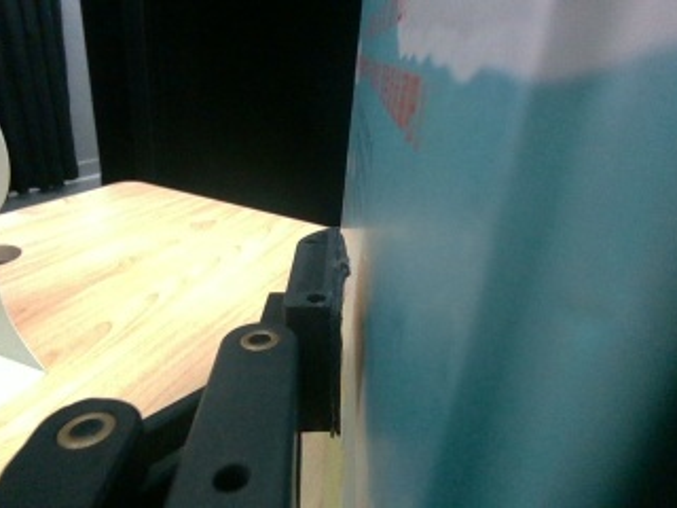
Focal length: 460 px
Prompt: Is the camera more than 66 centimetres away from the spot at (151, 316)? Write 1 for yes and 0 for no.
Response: 0

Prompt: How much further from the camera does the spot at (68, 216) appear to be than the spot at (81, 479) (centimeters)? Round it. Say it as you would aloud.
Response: Forty-four centimetres

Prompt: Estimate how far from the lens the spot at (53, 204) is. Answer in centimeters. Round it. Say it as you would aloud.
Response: Fifty-two centimetres

